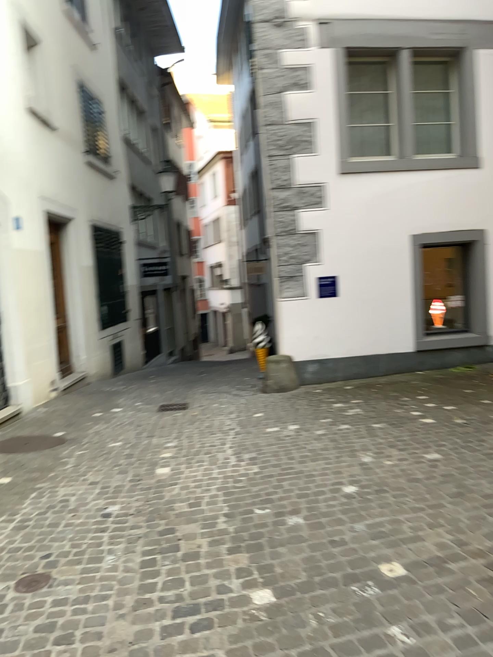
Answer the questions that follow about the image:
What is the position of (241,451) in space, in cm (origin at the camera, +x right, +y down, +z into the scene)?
(-3, 105, 441)

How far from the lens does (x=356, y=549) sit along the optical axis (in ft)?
8.55

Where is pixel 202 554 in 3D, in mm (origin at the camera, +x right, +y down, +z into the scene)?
(-213, 1165, 2744)

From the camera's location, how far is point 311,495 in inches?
131

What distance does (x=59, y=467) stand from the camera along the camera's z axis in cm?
439

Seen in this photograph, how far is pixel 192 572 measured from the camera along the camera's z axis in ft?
8.46

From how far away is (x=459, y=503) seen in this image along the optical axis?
3006 millimetres

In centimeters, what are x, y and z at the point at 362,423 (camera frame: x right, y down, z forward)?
(103, 90, 485)

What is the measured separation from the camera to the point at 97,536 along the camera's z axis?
3.06 meters

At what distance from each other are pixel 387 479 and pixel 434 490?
315mm

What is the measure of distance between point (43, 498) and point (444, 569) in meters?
2.62

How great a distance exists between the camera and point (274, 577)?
2449 millimetres

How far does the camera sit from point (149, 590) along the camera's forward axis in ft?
8.06

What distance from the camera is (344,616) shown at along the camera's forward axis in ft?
6.97

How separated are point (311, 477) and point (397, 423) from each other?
4.50 feet
